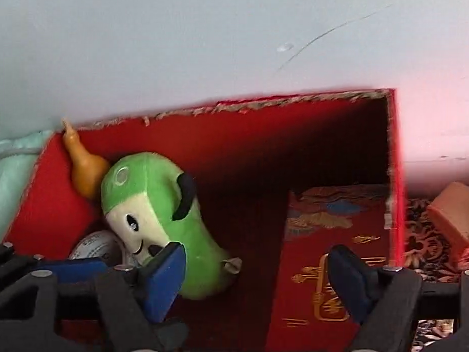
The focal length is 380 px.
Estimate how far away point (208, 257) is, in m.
0.28
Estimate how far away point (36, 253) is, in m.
0.29
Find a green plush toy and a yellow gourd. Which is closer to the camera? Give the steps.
Green plush toy: at (149, 203), depth ≈ 27.4 cm
Yellow gourd: at (90, 168), depth ≈ 31.9 cm
Compare the depths: 27.4 < 31.9
Answer: green plush toy
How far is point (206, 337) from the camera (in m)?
0.28
